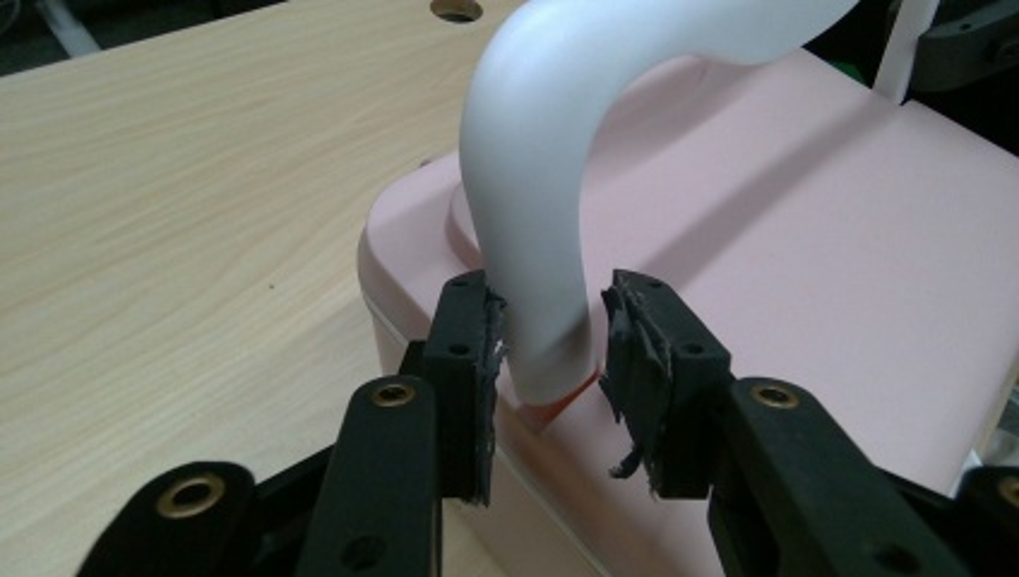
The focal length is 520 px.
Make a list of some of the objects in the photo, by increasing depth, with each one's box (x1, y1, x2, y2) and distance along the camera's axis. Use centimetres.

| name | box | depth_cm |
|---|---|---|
| white plastic faucet | [459, 0, 856, 406] | 9.0 |
| pink plastic toy sink | [358, 50, 1019, 575] | 17.2 |

